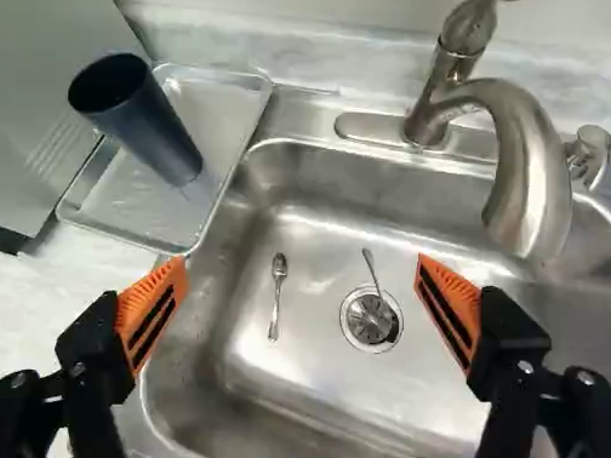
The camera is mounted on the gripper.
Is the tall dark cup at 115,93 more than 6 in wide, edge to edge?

no

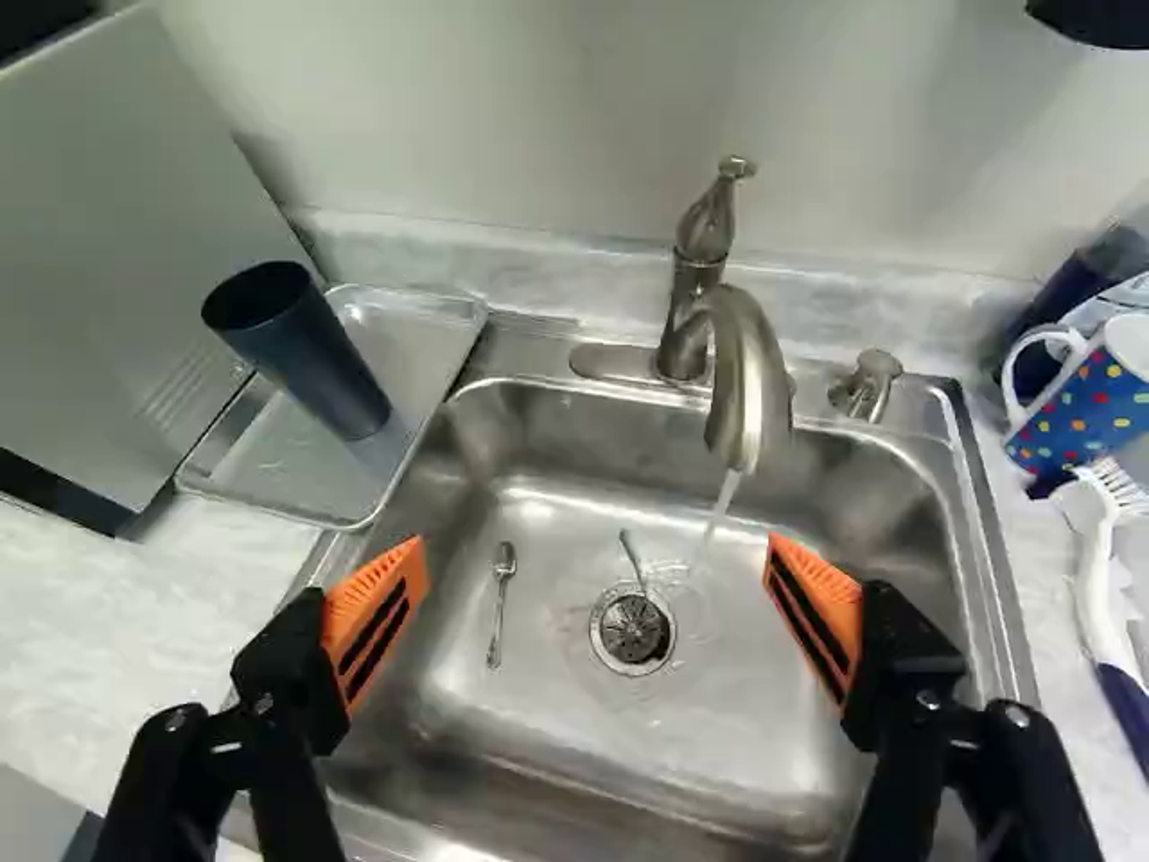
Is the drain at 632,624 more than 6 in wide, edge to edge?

no

